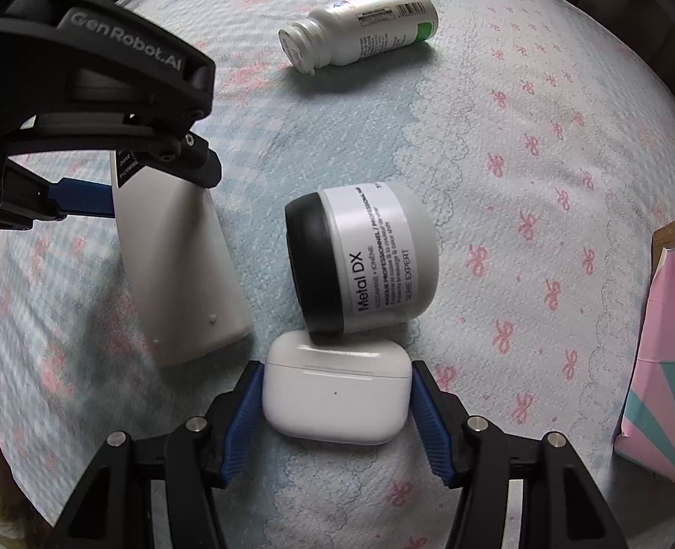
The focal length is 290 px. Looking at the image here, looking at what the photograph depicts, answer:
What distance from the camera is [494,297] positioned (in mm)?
124

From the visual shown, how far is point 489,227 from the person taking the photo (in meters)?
0.13

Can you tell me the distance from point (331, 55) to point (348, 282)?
156 millimetres

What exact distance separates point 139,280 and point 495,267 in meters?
0.16

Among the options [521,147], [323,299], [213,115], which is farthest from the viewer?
[213,115]

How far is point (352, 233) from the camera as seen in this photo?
0.278 ft

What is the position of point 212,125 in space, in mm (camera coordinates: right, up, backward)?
(-81, 100, -158)

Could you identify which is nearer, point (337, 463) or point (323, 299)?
point (323, 299)

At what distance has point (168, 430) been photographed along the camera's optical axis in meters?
0.12

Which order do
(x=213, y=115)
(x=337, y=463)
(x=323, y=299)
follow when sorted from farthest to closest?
(x=213, y=115) → (x=337, y=463) → (x=323, y=299)

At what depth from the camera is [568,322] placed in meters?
0.12

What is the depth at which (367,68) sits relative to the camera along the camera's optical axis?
0.16m

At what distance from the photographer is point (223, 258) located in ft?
0.35

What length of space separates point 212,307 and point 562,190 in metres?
0.20

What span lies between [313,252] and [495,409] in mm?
113

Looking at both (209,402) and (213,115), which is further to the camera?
(213,115)

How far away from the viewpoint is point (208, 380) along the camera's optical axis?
4.90 inches

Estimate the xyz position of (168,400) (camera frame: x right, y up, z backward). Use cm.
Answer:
(-9.0, -6.5, -12.3)

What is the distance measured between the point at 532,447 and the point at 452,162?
13.9cm

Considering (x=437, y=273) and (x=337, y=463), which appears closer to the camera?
(x=437, y=273)

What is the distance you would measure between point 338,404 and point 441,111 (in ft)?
0.55

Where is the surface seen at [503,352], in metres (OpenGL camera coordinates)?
(0.080, -0.036, -0.118)

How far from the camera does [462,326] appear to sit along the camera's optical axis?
0.405 ft
